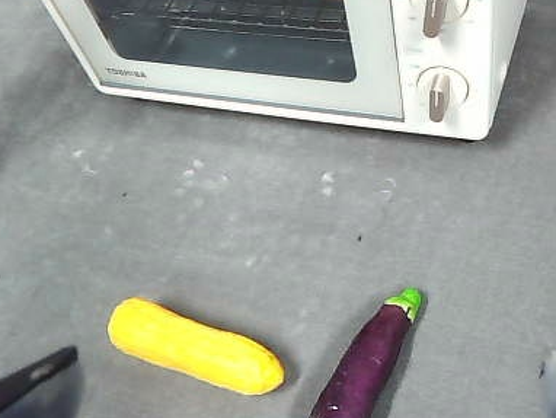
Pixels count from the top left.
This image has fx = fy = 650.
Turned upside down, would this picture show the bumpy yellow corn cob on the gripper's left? no
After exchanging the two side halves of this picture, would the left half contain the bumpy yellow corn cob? no
